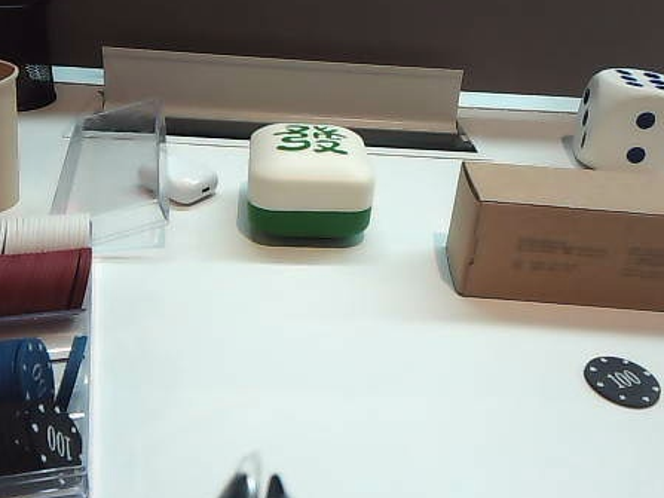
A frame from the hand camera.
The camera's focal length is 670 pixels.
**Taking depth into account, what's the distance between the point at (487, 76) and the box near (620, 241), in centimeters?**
My estimate is 37.6 cm.

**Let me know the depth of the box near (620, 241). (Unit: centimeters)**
About 40.9 cm.

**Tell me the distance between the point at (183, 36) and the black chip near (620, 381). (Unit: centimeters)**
roughly 53.4 cm

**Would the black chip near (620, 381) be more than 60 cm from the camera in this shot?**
No

